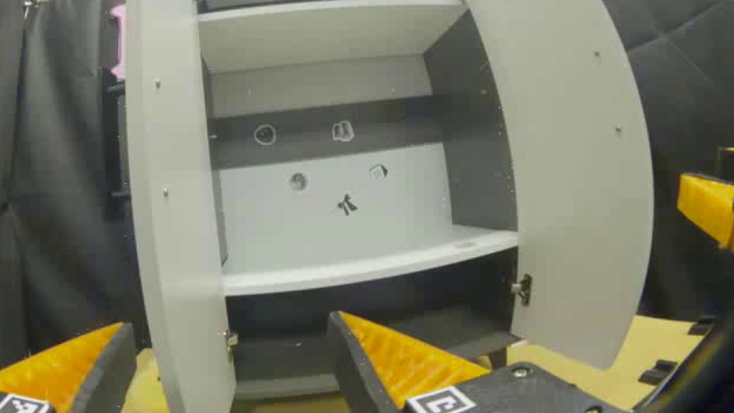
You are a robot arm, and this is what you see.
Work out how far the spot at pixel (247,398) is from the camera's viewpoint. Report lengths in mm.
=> 546mm
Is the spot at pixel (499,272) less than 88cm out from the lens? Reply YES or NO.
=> YES
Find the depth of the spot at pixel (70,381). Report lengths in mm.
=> 86mm
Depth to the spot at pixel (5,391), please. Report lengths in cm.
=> 6.2cm
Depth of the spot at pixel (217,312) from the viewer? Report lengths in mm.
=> 458mm
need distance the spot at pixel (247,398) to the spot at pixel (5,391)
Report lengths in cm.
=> 57.4cm
